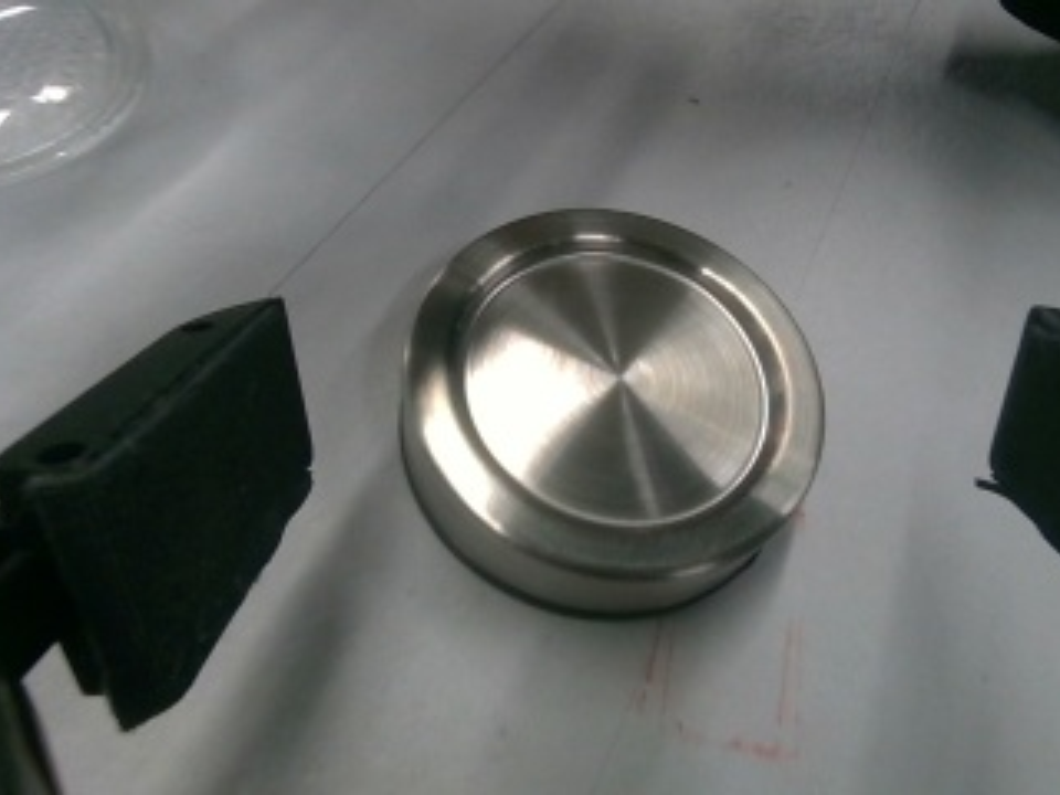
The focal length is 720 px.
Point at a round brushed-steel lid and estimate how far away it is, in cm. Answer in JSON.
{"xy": [614, 415], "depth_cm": 11.7}
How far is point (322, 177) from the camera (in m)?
0.152
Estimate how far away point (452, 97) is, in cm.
17.2
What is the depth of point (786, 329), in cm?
13.2
